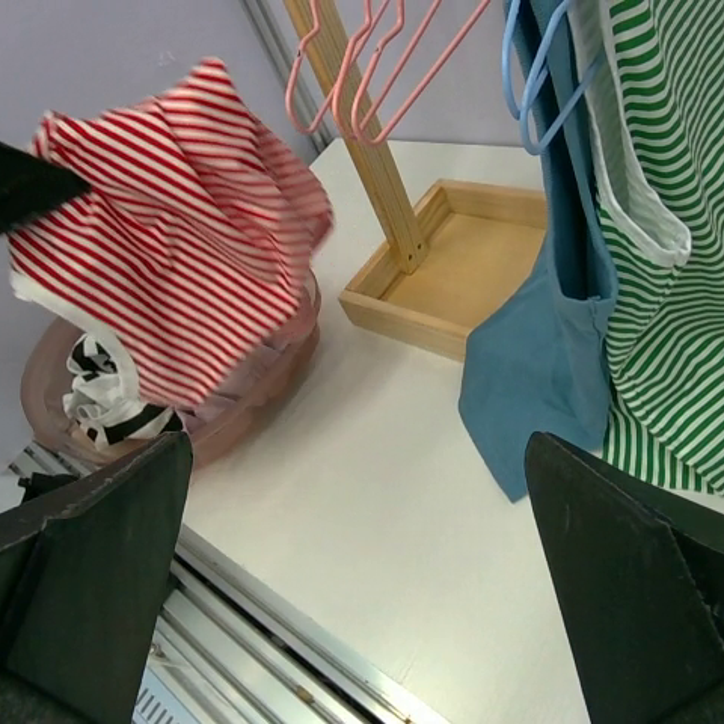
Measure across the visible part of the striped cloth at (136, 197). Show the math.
Real span ≈ 22.2 cm
Endpoints: (60, 115), (265, 337)
Apparent span = √((265 - 60)² + (337 - 115)²) = 302 px
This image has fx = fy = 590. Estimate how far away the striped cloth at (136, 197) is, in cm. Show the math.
Distance from the camera = focal length · real span / apparent span = 590 · 22.2 / 302 = 43.4 cm
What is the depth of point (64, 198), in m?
0.421
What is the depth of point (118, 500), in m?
0.106
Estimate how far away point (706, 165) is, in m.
0.428
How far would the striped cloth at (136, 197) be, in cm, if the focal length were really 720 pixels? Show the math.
Distance from the camera = focal length · real span / apparent span = 720 · 22.2 / 302 = 52.9 cm
